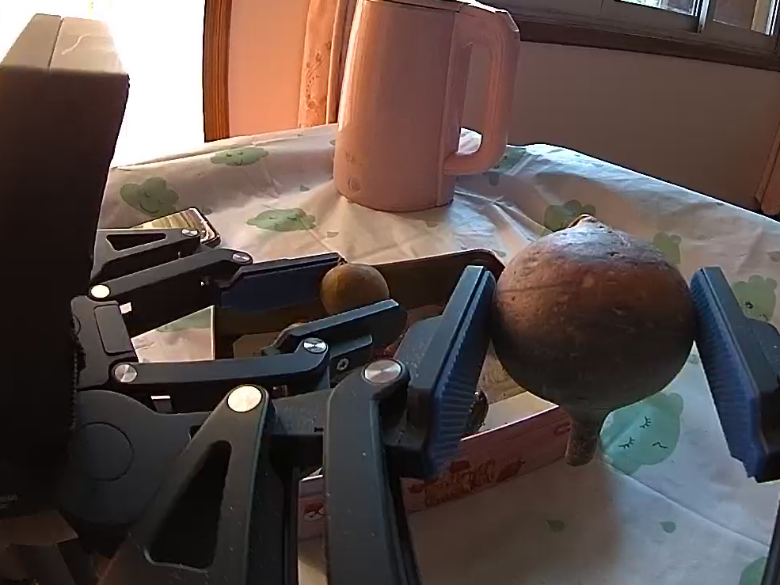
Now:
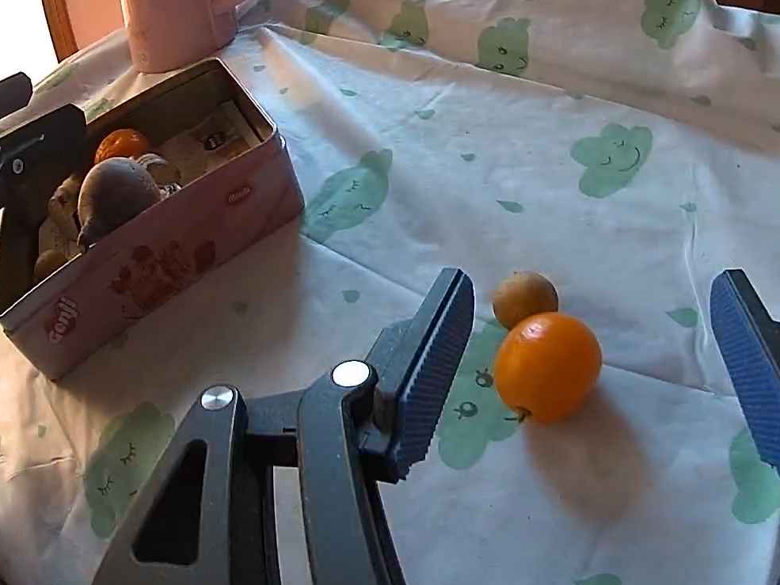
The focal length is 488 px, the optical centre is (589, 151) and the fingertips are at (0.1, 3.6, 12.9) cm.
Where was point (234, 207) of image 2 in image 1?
[556, 437]
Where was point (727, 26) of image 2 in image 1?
out of view
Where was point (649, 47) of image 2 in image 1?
out of view
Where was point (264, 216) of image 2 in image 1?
[573, 443]
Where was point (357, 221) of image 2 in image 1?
[658, 458]
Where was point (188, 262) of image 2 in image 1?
[494, 474]
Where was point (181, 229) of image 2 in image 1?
[504, 451]
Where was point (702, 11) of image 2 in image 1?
out of view
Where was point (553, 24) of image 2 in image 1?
out of view
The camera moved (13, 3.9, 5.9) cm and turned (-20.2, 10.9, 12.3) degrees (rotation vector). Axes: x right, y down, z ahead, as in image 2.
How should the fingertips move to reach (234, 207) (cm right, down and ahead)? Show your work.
In image 1: (556, 437)
Lens distortion: too large to triangulate
Estimated depth ≈ 18.4 cm
Right of the camera ≈ -16.7 cm
Down from the camera ≈ 2.7 cm
From the fingertips = (right, down, depth) - fingertips = (-16.7, 2.7, 18.4) - (0.1, 3.6, 12.9) = (-16.8, -0.9, 5.5) cm
Between the fingers? no
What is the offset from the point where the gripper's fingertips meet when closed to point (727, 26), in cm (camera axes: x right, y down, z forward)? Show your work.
In image 1: out of view, so can't triangulate
Estimated depth ≈ 32.8 cm
Right of the camera ≈ 9.8 cm
Down from the camera ≈ -8.8 cm
From the fingertips = (right, down, depth) - fingertips = (9.8, -8.8, 32.8) - (0.1, 3.6, 12.9) = (9.7, -12.4, 19.9) cm
Between the fingers? no
